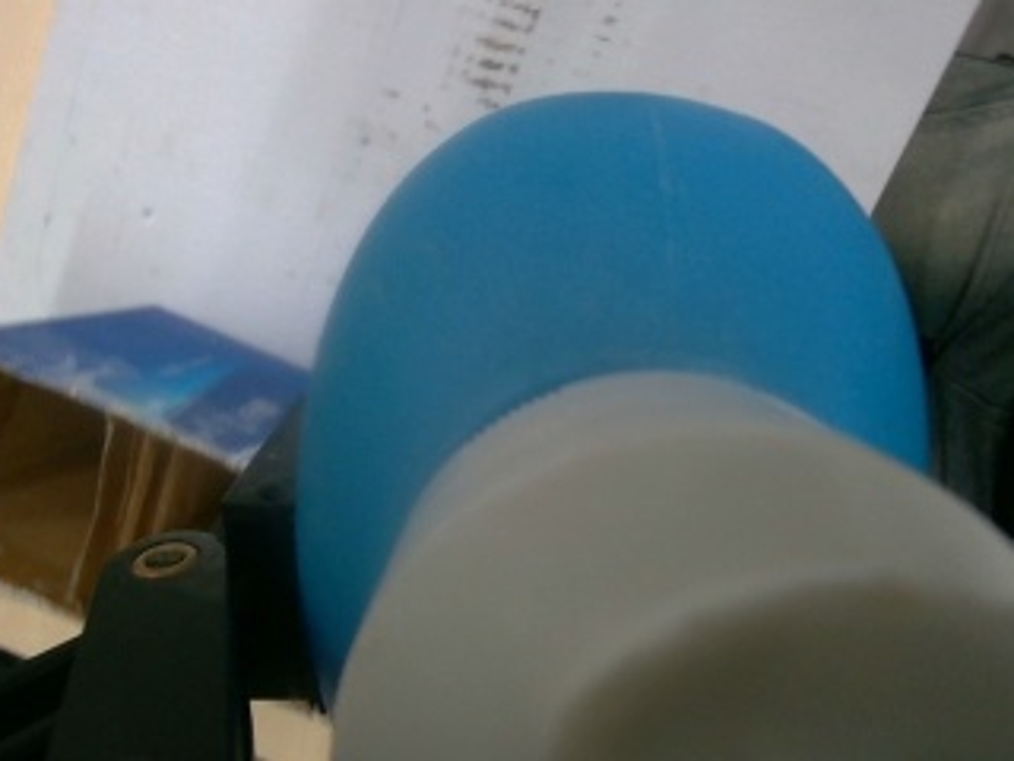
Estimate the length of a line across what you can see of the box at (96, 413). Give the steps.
Actual size ≈ 16.7 cm
Endpoints: (19, 587), (143, 309)
Apparent size = √((143 - 19)² + (587 - 309)²) = 304 px
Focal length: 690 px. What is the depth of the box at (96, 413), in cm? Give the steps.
Distance from the camera = focal length × actual size / apparent size = 690 × 16.7 / 304 = 37.9 cm
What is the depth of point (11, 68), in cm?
43.8
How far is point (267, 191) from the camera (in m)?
0.43
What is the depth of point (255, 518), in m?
0.09
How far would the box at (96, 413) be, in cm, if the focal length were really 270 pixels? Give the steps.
Distance from the camera = focal length × actual size / apparent size = 270 × 16.7 / 304 = 14.8 cm
